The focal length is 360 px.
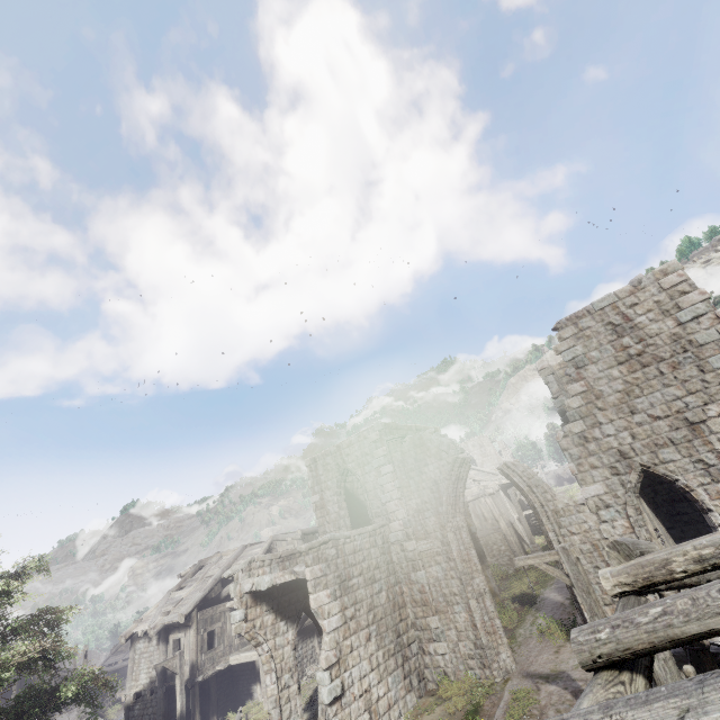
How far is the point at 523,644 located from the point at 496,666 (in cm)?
239

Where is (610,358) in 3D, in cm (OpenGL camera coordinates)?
(885, 6, -1273)

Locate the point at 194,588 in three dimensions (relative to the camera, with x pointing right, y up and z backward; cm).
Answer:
(-1065, -1470, -2311)

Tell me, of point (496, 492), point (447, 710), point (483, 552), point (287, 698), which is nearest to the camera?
point (447, 710)

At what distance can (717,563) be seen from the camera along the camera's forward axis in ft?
17.2

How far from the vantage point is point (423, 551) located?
15.6 m

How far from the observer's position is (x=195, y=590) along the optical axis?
2286 cm

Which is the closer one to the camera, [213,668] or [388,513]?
[388,513]

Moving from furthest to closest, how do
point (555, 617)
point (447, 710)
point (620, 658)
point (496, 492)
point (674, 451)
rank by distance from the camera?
point (496, 492) > point (555, 617) > point (447, 710) > point (674, 451) > point (620, 658)

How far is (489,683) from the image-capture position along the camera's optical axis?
12.9 metres

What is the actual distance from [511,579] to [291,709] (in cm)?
1454

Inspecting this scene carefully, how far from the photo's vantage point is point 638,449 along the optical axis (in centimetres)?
1176

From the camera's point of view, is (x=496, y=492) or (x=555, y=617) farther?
(x=496, y=492)

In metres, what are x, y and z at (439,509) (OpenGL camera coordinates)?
(3.47, -6.52, -15.75)

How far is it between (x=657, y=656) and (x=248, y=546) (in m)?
25.5

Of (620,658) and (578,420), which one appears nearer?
(620,658)

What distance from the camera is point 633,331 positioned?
12445 mm

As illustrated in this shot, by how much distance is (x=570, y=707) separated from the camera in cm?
1041

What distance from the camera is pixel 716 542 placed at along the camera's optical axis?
17.3 feet

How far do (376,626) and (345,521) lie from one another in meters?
5.28

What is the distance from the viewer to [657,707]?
2.35m

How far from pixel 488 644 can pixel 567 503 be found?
6.06 m

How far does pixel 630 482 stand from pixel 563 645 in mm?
7159
